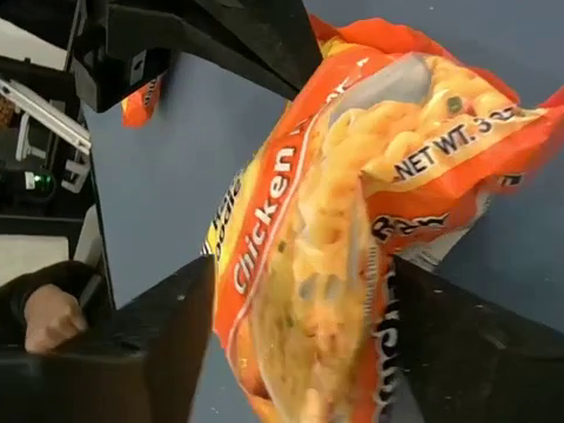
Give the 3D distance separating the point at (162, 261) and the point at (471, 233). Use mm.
About 220 millimeters.
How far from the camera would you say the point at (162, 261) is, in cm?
About 27.6 centimeters.
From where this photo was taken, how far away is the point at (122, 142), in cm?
About 37.6 centimeters.
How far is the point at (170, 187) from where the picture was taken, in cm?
About 27.3 centimeters.
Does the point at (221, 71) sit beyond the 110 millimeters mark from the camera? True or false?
True.
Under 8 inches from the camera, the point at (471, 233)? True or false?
True.
